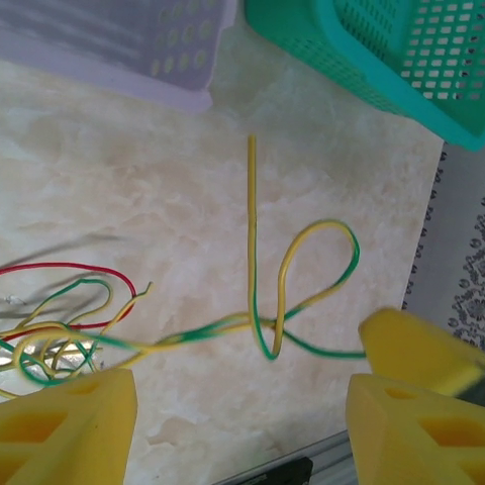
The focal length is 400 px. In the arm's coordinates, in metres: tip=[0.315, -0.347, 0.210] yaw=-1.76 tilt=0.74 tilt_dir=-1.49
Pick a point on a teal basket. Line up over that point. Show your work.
Teal basket: at (430, 61)
Going straight down, the gripper lands at: (26, 235)
Offset right in the image ≈ 0.364 m
Offset up in the image ≈ 0.129 m
Image right, in the arm's axes = (cos(yaw), sin(yaw)) = (cos(-1.76), sin(-1.76)) = (-0.188, -0.982)
Image up, in the arm's axes = (-sin(yaw), cos(yaw)) = (0.982, -0.188)
Move = offset right * image right + offset up * image up = 0.364 * (-0.188, -0.982) + 0.129 * (0.982, -0.188) = (0.058, -0.382) m
Target = tip + move = (0.315, -0.347) + (0.058, -0.382) = (0.373, -0.729) m
Length of the move = sqrt(0.058^2 + (-0.382)^2) = 0.386 m
Lined up before the move (within 0.02 m)? 0.386 >= 0.02, so no
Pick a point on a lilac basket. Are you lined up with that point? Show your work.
Lilac basket: at (150, 50)
Going straight down, the gripper lands at: (26, 235)
Offset right in the image ≈ 0.078 m
Offset up in the image ≈ 0.108 m
Image right, in the arm's axes = (cos(yaw), sin(yaw)) = (cos(-1.76), sin(-1.76)) = (-0.188, -0.982)
Image up, in the arm's axes = (-sin(yaw), cos(yaw)) = (0.982, -0.188)
Move = offset right * image right + offset up * image up = 0.078 * (-0.188, -0.982) + 0.108 * (0.982, -0.188) = (0.091, -0.097) m
Target = tip + move = (0.315, -0.347) + (0.091, -0.097) = (0.406, -0.444) m
Length of the move = sqrt(0.091^2 + (-0.097)^2) = 0.133 m
Lined up (within 0.02 m)? 0.133 >= 0.02, so no
